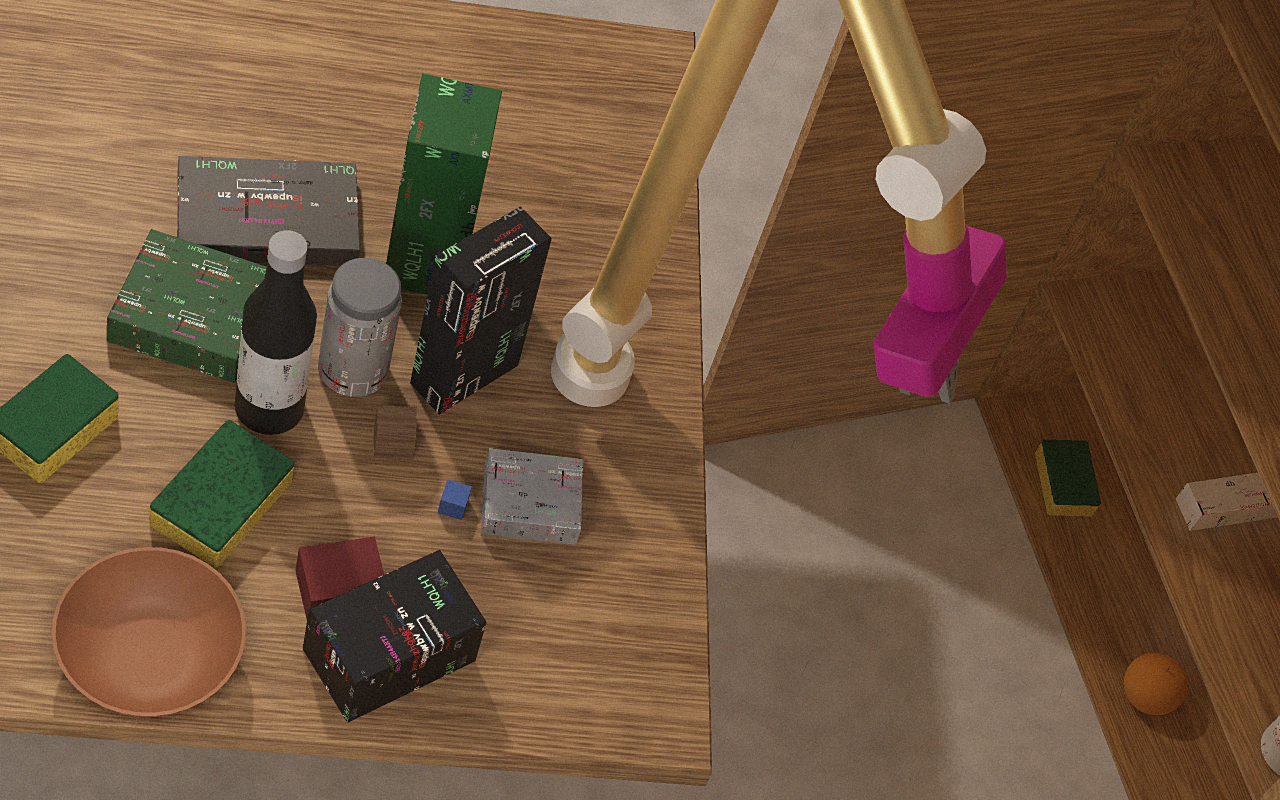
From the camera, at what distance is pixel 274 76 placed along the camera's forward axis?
2273 mm

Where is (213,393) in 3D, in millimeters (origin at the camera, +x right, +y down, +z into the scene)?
(-369, -6, 2065)

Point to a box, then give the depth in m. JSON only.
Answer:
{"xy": [479, 309], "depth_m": 1.990}

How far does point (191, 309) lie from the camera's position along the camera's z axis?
206.4cm

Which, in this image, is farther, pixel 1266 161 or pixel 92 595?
pixel 1266 161

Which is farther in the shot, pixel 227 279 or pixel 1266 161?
pixel 1266 161

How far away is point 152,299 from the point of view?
6.765 ft

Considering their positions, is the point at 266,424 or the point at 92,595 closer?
the point at 92,595

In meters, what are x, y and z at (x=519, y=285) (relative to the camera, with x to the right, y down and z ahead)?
(-0.102, -0.096, 2.012)

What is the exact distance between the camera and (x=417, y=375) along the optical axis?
209.0 centimetres

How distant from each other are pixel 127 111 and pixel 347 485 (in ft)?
1.461

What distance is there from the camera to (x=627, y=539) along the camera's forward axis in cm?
206.4

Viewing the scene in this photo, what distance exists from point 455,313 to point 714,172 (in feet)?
4.233

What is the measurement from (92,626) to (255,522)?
16.5 centimetres

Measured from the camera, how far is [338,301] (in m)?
1.989

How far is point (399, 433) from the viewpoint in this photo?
2039 millimetres

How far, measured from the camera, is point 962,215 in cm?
169.6

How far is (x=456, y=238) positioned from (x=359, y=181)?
0.175 m
